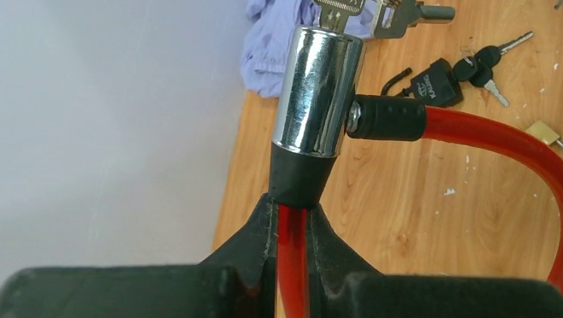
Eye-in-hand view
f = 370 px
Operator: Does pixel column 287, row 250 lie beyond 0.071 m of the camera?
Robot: Yes.
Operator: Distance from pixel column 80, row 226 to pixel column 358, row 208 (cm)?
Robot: 45.6 cm.
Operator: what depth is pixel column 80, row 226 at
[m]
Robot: 0.622 m.
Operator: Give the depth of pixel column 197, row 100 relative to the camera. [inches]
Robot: 29.0 in.
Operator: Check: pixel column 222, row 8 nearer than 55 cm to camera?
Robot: No.
